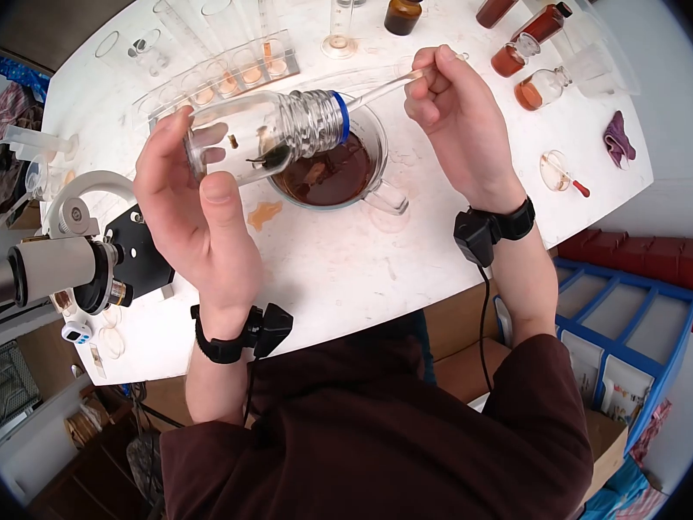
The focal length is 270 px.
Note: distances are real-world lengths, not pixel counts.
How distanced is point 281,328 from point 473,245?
201 millimetres

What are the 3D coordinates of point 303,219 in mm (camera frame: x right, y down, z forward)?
(-51, -47, 308)

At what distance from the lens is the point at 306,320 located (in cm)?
32.8

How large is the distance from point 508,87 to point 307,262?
415 millimetres

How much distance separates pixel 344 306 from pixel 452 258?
0.155 m

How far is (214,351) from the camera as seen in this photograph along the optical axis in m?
0.218

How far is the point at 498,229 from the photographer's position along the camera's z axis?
23.6 cm

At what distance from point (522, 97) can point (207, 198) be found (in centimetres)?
44.6

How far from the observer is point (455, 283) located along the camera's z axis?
33.9 cm

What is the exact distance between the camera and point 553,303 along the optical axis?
0.933 feet

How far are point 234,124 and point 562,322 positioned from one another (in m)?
1.088

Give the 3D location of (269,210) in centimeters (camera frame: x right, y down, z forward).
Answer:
(-9.1, -5.9, 30.4)

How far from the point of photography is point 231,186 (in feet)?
0.408

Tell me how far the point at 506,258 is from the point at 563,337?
75.3 cm

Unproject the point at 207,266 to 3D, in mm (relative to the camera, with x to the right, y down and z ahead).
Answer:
(-90, 5, 157)

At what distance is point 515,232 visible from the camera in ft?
0.741

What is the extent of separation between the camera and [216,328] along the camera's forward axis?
208 mm

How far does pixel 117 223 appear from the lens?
0.211 metres
